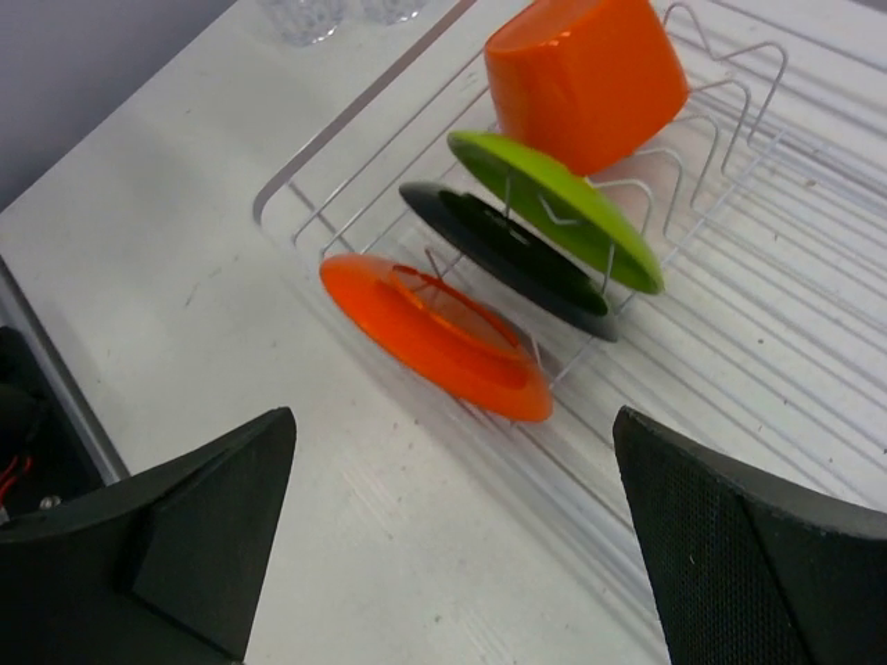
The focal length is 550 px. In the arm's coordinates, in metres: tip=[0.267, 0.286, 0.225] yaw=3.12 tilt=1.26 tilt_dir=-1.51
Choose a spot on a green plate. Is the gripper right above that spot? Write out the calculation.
Green plate: pixel (580, 232)
Where the gripper would land: (532, 488)
Offset right in the image ≈ 0.041 m
Offset up in the image ≈ 0.133 m
Image right, in the arm's axes = (cos(yaw), sin(yaw)) = (cos(3.12), sin(3.12)) = (-1.000, 0.022)
Image up, in the arm's axes = (-sin(yaw), cos(yaw)) = (-0.022, -1.000)
Move = offset right × image right + offset up × image up = 0.041 × (-1.000, 0.022) + 0.133 × (-0.022, -1.000) = (-0.044, -0.132) m
New position = tip + move = (0.267, 0.286) + (-0.044, -0.132) = (0.223, 0.154) m
Distance to move = √((-0.044)² + (-0.132)²) = 0.139 m
Lined up (within 0.02 m)? 0.139 ≥ 0.02, so no
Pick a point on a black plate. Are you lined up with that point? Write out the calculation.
Black plate: pixel (494, 241)
Where the gripper would land: (532, 488)
Offset right in the image ≈ 0.001 m
Offset up in the image ≈ 0.100 m
Image right, in the arm's axes = (cos(yaw), sin(yaw)) = (cos(3.12), sin(3.12)) = (-1.000, 0.022)
Image up, in the arm's axes = (-sin(yaw), cos(yaw)) = (-0.022, -1.000)
Move = offset right × image right + offset up × image up = 0.001 × (-1.000, 0.022) + 0.100 × (-0.022, -1.000) = (-0.003, -0.100) m
New position = tip + move = (0.267, 0.286) + (-0.003, -0.100) = (0.264, 0.186) m
Distance to move = √((-0.003)² + (-0.100)²) = 0.100 m
Lined up (within 0.02 m)? 0.100 ≥ 0.02, so no
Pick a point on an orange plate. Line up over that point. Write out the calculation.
Orange plate: pixel (420, 319)
Where the gripper would land: (532, 488)
Offset right in the image ≈ -0.035 m
Offset up in the image ≈ 0.064 m
Image right, in the arm's axes = (cos(yaw), sin(yaw)) = (cos(3.12), sin(3.12)) = (-1.000, 0.022)
Image up, in the arm's axes = (-sin(yaw), cos(yaw)) = (-0.022, -1.000)
Move = offset right × image right + offset up × image up = -0.035 × (-1.000, 0.022) + 0.064 × (-0.022, -1.000) = (0.034, -0.065) m
New position = tip + move = (0.267, 0.286) + (0.034, -0.065) = (0.301, 0.221) m
Distance to move = √(0.034² + (-0.065)²) = 0.073 m
Lined up before the move (within 0.02 m)? 0.073 ≥ 0.02, so no
